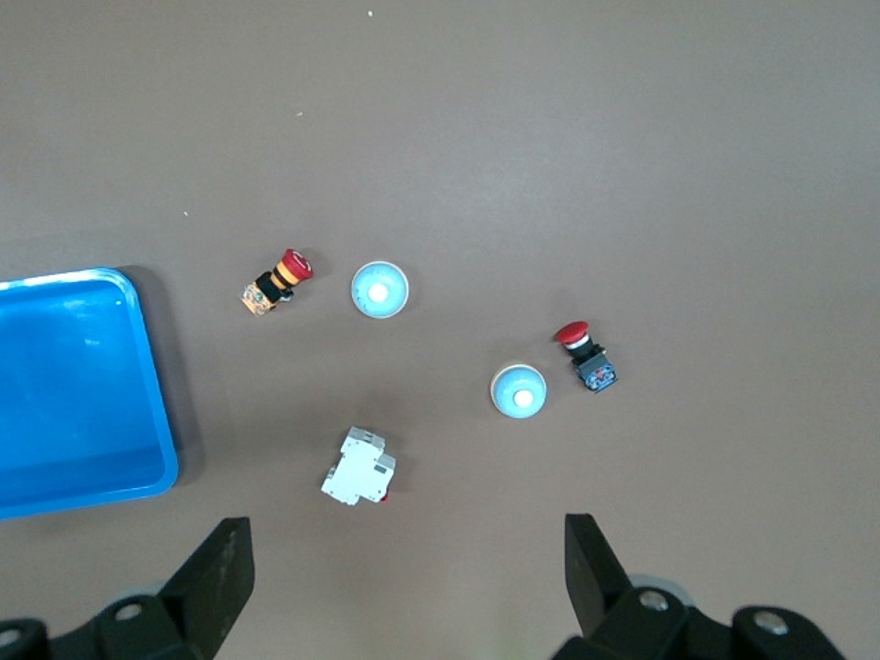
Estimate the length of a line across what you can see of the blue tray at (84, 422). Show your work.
Real size ≈ 26.1 cm
Edge pixels: (56, 275), (90, 504)
Size in the image = √((90 - 56)² + (504 - 275)²) = 232 px
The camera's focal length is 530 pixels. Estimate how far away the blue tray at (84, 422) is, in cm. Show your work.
Distance = focal length × real size / size in the image = 530 × 26.1 / 232 = 59.6 cm
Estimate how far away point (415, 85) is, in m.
0.573
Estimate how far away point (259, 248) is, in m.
0.596
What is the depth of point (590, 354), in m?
0.603
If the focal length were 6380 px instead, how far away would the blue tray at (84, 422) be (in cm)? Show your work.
Distance = focal length × real size / size in the image = 6380 × 26.1 / 232 = 717.8 cm
